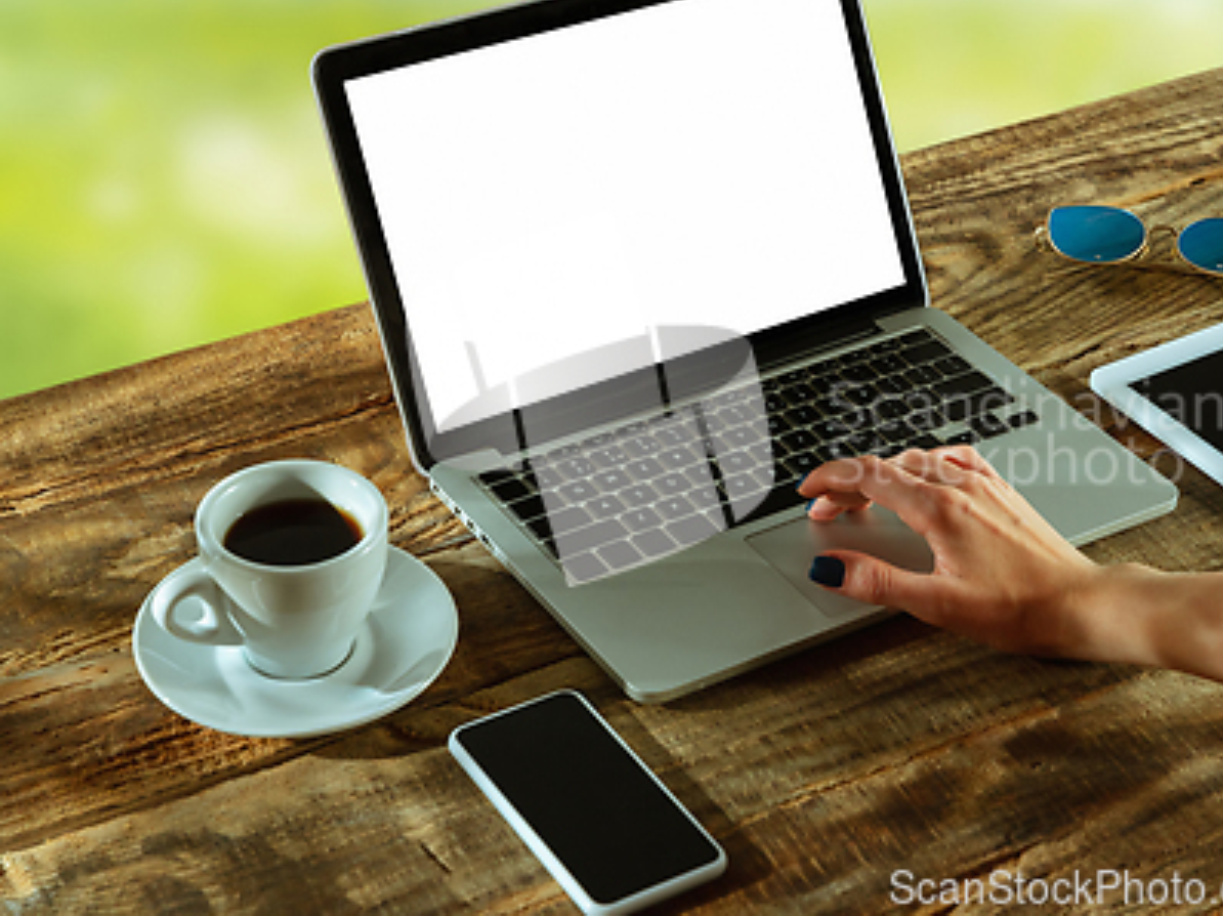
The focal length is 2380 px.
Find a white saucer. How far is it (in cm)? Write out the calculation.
Location: (324, 699)
Opposite edges: (158, 696), (456, 634)
Apparent size = √((456 - 158)² + (696 - 634)²) = 304 px
Real size ≈ 13.7 cm
Depth = focal length × real size / apparent size = 2380 × 13.7 / 304 = 107.3 cm
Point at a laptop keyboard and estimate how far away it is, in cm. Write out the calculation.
Location: (745, 453)
Opposite edges: (523, 521), (990, 379)
Apparent size = √((990 - 523)² + (521 - 379)²) = 488 px
Real size ≈ 24.6 cm
Depth = focal length × real size / apparent size = 2380 × 24.6 / 488 = 120.0 cm
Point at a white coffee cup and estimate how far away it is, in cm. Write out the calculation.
Location: (281, 591)
Opposite edges: (192, 640), (382, 496)
Apparent size = √((382 - 192)² + (640 - 496)²) = 238 px
Real size ≈ 10.5 cm
Depth = focal length × real size / apparent size = 2380 × 10.5 / 238 = 105.0 cm
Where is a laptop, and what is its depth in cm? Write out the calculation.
Location: (677, 305)
Opposite edges: (450, 23), (886, 613)
Apparent size = √((886 - 450)² + (613 - 23)²) = 734 px
Real size ≈ 37.5 cm
Depth = focal length × real size / apparent size = 2380 × 37.5 / 734 = 121.6 cm
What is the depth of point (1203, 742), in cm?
106.3
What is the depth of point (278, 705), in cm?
105.8
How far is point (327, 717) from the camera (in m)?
1.052
